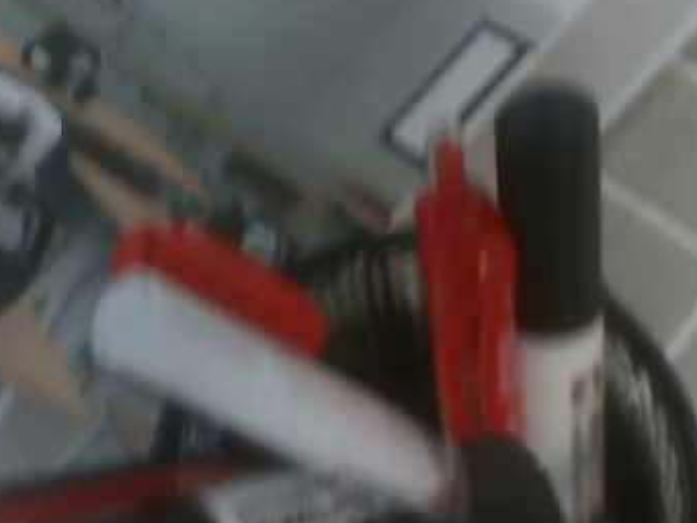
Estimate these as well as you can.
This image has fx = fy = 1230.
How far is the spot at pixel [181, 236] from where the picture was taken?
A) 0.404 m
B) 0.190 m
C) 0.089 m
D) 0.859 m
B

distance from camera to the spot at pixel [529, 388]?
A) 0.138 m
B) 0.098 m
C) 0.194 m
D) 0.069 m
C

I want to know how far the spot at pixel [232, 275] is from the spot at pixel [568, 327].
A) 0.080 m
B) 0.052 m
B

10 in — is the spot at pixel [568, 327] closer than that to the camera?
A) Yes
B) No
A

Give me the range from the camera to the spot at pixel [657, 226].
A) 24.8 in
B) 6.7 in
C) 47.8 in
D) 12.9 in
D

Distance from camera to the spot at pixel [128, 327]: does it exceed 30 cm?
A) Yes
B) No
B

